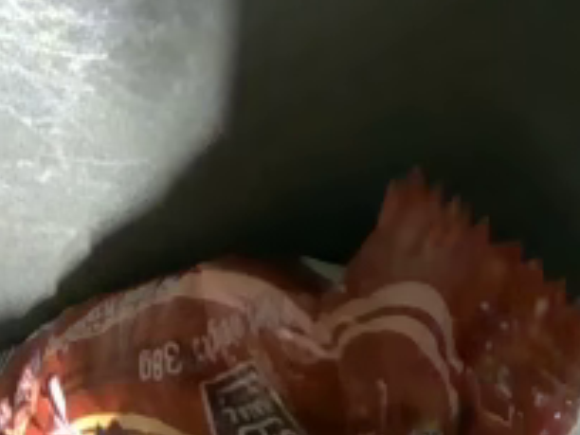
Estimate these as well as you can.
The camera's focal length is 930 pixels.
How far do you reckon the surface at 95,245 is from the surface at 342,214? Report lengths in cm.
Around 2.3cm.
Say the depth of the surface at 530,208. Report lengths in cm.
Roughly 7.5cm.
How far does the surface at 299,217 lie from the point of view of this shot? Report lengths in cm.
It's 7.8cm away.
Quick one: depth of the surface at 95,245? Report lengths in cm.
About 8.4cm from the camera.
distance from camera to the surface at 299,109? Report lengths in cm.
Its depth is about 7.0cm.
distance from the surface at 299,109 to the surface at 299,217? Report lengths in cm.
That's roughly 1.2cm.
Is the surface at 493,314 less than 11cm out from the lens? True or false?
true
